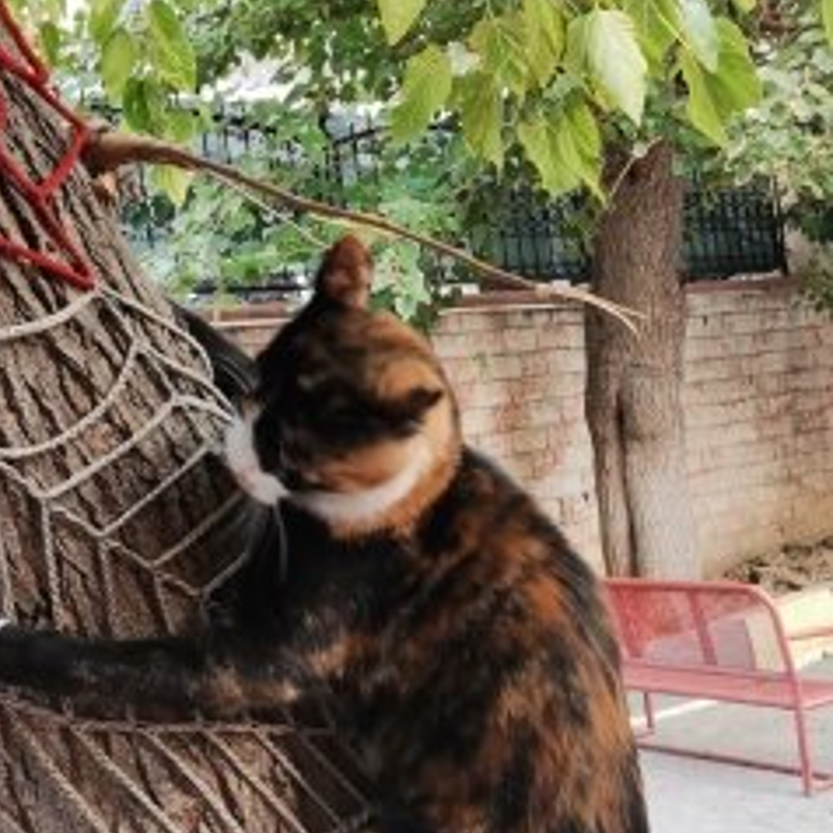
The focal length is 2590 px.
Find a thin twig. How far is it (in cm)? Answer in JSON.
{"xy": [169, 152], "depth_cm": 122.5}
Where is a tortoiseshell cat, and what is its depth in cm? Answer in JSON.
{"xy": [449, 764], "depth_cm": 118.5}
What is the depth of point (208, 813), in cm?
111.8
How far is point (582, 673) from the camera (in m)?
1.232
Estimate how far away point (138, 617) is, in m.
1.136
